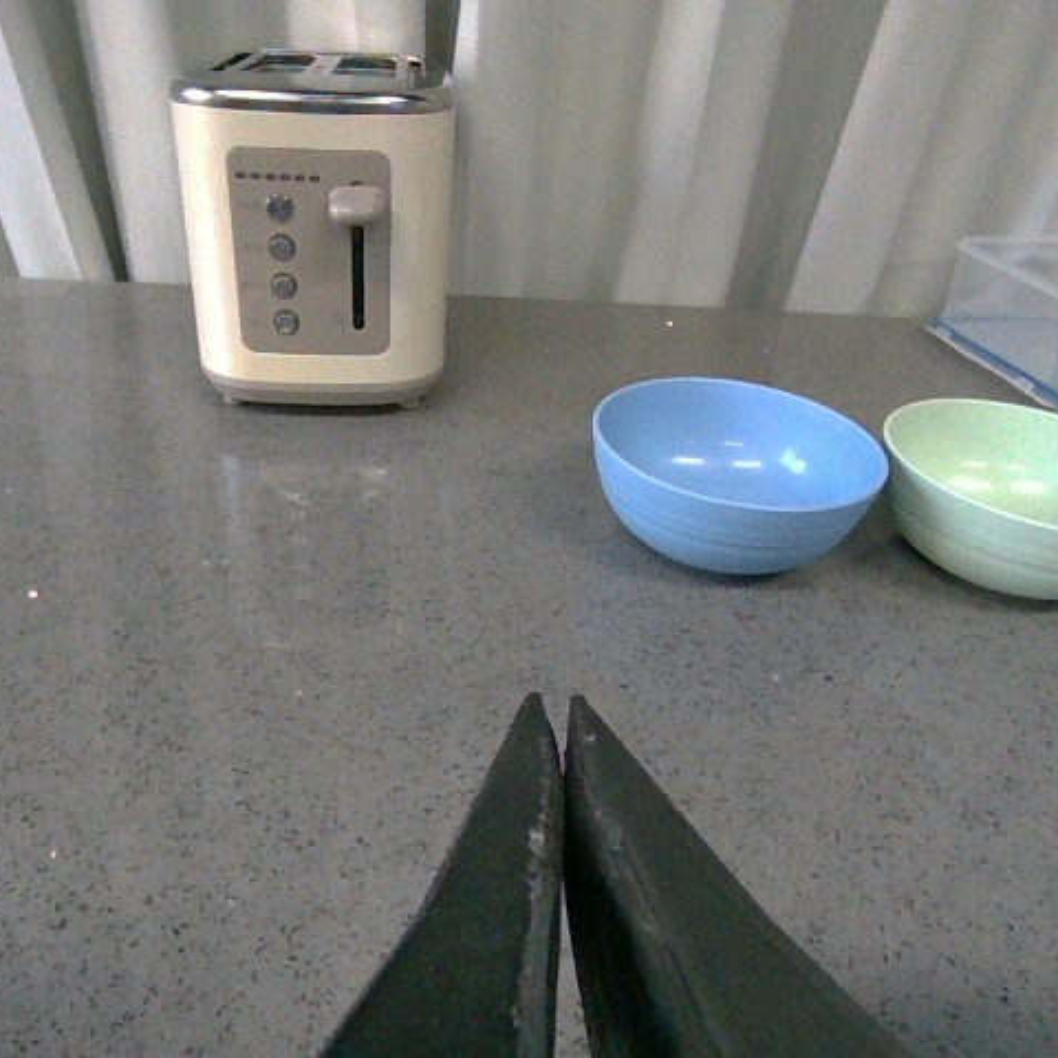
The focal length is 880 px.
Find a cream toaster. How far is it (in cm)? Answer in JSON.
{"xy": [316, 155], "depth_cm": 45.2}
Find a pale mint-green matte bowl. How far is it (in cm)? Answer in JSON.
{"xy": [1030, 501], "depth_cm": 45.9}
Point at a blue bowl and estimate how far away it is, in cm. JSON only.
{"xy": [732, 474], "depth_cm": 47.1}
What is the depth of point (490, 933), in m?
0.065
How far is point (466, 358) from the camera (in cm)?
64.0
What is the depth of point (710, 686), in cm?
35.1
